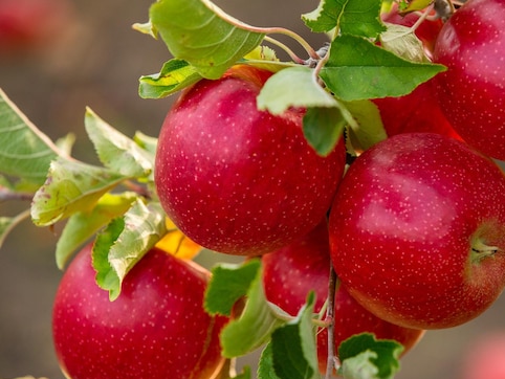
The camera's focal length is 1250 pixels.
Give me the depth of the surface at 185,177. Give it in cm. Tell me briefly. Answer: Somewhere near 49 centimetres.
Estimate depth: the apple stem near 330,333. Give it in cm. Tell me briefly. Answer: Maybe 49 centimetres.
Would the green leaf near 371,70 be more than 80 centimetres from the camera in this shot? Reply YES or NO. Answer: NO
